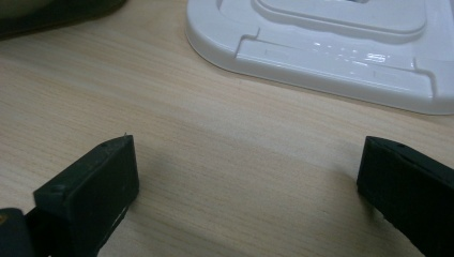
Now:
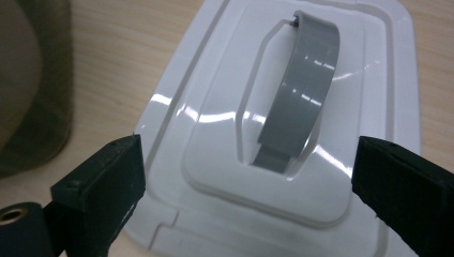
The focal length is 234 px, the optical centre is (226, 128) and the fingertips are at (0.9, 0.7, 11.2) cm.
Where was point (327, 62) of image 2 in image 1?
out of view
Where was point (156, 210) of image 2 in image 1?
[237, 26]
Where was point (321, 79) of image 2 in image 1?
out of view
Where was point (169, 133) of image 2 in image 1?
out of view
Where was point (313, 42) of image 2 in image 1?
out of view
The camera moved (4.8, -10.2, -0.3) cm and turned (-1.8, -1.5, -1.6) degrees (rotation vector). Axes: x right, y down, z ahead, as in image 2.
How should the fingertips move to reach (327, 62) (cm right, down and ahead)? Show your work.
Same point in image 1: out of view, so can't triangulate
Estimated depth ≈ 12.5 cm
Right of the camera = (x − centre x) × depth ÷ focal length = (327 − 226) × 12.5 ÷ 234 = 5.4 cm
Down from the camera = (y − centre y) × depth ÷ focal length = (62 − 128) × 12.5 ÷ 234 = -3.5 cm
From the fingertips = (right, down, depth) − fingertips = (5.4, -3.5, 12.5) − (0.9, 0.7, 11.2) = (4.5, -4.2, 1.3) cm
If I closed now, would that point be between the fingertips? no
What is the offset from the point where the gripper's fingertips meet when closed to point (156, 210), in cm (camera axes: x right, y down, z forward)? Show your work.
Same point in image 1: (237, 26)
Lens distortion: small
Without the rotation = (237, 26) rotated by (1.8, 1.5, 1.6) degrees = (246, 17)
Disparity in y = 17 − 210 = -193 px
Pixels from centre = 17 − 128 = -111 px
Depth = (focal length × move down − pixels from centre × move ahead) ÷ disparity = (234 × (-10.2) − (-111) × (-0.3)) ÷ (-193) = (-2386.8 − 33.3) ÷ (-193) = -2420.1 ÷ (-193) = 12.5 cm
Right of the camera = (x − centre x) × depth ÷ focal length = (156 − 226) × 12.5 ÷ 234 = -3.7 cm
Down from the camera = (y − centre y) × depth ÷ focal length = (210 − 128) × 12.5 ÷ 234 = 4.4 cm
From the fingertips = (right, down, depth) − fingertips = (-3.7, 4.4, 12.5) − (0.9, 0.7, 11.2) = (-4.6, 3.7, 1.3) cm
If I closed now, would that point be between the fingertips? no
